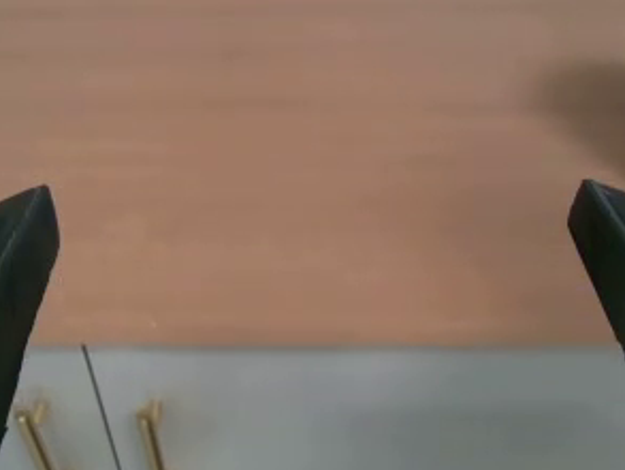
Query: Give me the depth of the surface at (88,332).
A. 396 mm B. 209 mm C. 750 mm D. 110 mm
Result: A
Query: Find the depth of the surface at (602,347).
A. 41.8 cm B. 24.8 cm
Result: A
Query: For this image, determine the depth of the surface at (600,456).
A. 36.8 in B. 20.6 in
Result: B
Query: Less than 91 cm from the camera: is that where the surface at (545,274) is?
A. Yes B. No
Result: A
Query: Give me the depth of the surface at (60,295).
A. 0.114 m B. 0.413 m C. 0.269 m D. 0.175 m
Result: B
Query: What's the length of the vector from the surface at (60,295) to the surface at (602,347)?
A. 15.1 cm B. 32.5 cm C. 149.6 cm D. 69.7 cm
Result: B
